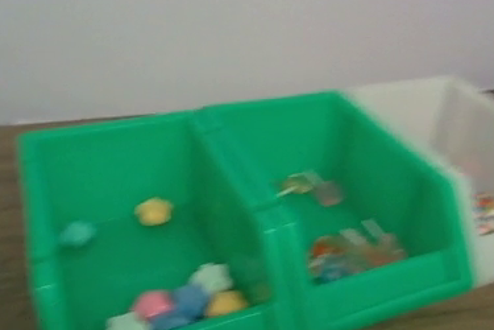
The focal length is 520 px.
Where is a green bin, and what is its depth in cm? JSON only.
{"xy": [92, 172], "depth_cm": 35.8}
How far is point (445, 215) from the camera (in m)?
0.317
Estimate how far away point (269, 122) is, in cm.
39.9
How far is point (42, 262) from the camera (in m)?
0.242
